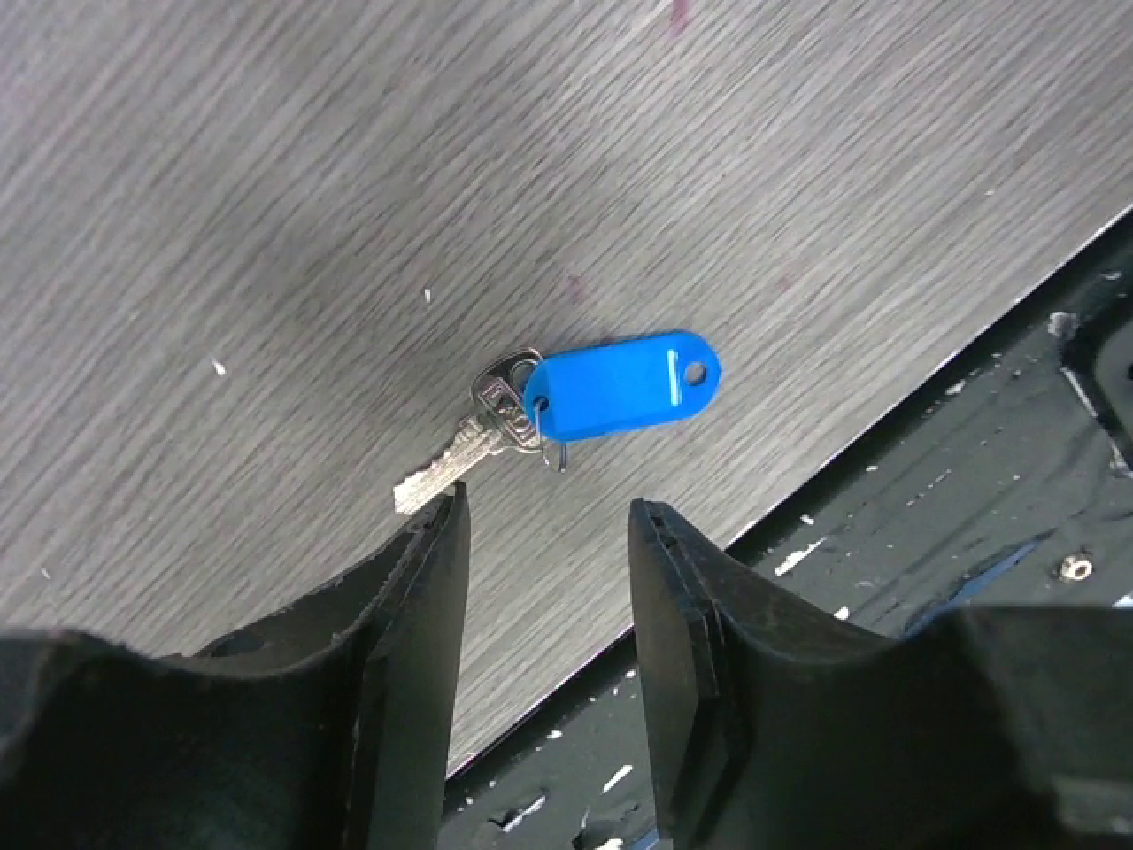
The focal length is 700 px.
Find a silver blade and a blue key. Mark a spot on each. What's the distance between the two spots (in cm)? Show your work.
Silver blade: pixel (478, 441), depth ≈ 17.1 cm
Blue key: pixel (647, 381), depth ≈ 16.7 cm
Gap across the image ≈ 4.3 cm
Depth gap = 17.1 - 16.7 = 0.4 cm
Total distance = sqrt(gap across the image^2 + depth gap^2) = sqrt(4.3^2 + 0.4^2) = 4.3 cm
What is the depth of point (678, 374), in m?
0.169
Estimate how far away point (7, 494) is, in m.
0.158
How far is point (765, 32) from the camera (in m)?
0.145
